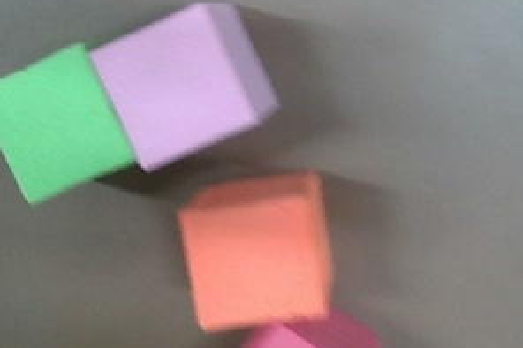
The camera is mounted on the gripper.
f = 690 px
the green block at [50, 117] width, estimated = 5.9 cm
